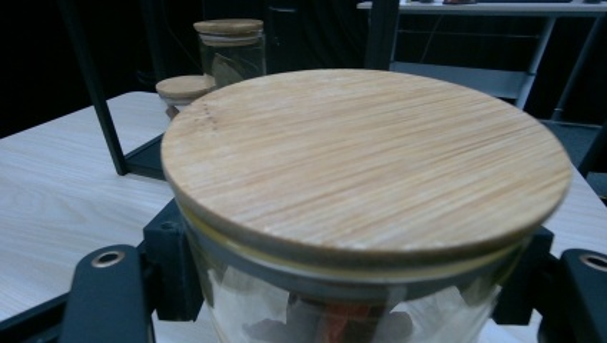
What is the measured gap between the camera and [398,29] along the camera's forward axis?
1.840 m

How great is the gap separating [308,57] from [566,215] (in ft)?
6.646

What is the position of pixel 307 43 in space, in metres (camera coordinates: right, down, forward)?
(0.028, -0.866, 2.105)

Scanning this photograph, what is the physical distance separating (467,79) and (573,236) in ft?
5.921

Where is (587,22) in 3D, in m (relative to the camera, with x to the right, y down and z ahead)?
(1.520, -0.797, 1.657)

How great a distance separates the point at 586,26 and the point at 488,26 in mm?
483

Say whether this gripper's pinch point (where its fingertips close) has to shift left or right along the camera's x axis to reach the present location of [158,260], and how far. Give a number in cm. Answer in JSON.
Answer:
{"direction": "left", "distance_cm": 4.3}

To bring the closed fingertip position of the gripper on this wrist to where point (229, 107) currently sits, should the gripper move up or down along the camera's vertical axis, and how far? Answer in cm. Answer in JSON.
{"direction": "up", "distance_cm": 2.2}

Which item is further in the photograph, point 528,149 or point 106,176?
point 106,176

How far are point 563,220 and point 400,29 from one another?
1803mm

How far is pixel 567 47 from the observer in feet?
5.677

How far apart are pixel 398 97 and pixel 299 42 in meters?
2.102

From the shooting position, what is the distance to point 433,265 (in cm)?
4.2

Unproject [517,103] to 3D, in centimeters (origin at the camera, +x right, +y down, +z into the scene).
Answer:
(118.7, -37.4, 170.8)

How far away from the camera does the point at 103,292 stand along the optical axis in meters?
0.057

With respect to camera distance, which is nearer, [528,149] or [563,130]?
[528,149]

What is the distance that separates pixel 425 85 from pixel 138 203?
332 mm

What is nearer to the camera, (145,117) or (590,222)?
(590,222)

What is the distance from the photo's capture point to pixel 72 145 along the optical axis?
1.507ft

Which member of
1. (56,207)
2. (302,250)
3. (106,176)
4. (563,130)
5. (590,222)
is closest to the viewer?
(302,250)

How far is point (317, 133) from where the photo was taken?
66 mm

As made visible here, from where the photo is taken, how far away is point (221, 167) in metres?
0.055

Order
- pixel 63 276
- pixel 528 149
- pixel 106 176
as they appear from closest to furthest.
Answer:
pixel 528 149 < pixel 63 276 < pixel 106 176

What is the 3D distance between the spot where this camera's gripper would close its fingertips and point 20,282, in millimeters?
289

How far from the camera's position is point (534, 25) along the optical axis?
168.0 centimetres

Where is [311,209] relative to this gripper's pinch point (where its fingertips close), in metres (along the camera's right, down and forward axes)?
(-0.008, -0.001, -0.066)

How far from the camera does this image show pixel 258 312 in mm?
54
